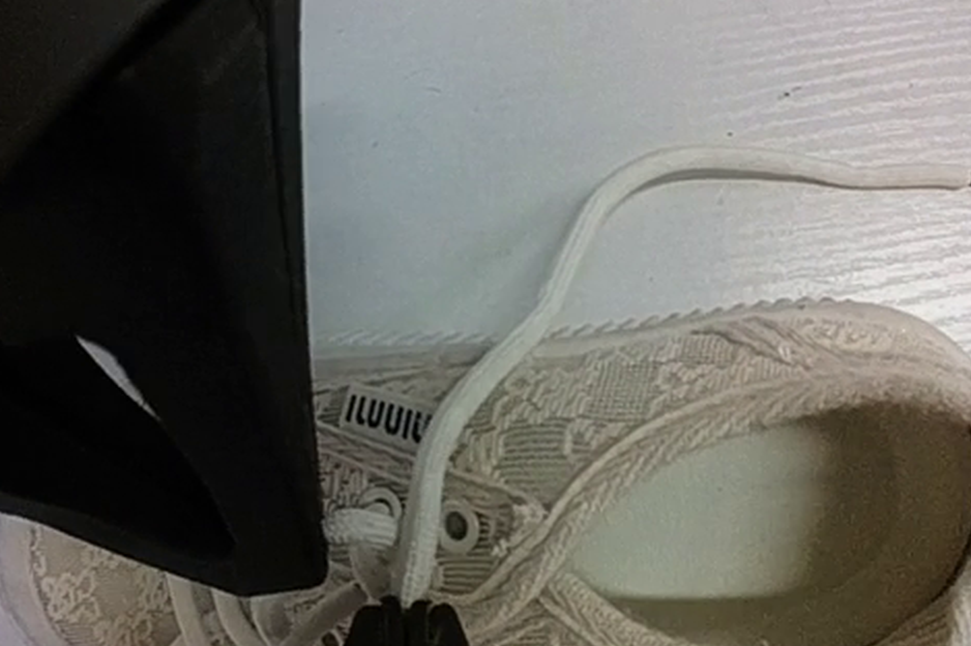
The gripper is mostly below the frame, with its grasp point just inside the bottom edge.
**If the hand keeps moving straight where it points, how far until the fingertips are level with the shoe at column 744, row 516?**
2.0 centimeters

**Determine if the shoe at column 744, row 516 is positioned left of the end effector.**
no

